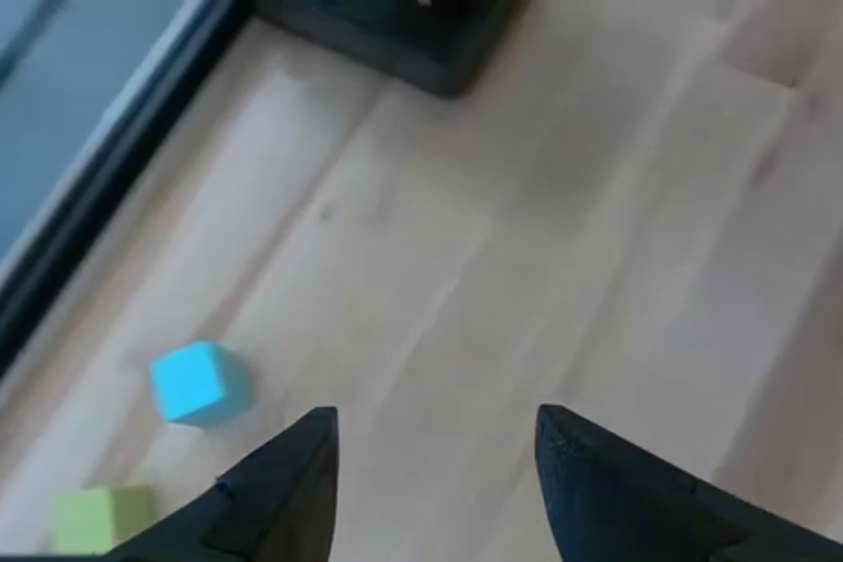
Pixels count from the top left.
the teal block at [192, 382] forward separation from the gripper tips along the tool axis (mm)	141
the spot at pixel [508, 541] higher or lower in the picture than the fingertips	lower
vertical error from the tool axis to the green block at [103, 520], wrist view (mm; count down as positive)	+107
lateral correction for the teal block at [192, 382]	left
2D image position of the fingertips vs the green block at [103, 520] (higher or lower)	higher
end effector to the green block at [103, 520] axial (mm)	114
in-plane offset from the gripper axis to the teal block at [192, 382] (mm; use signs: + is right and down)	(-98, +54)
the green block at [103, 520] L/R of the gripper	left
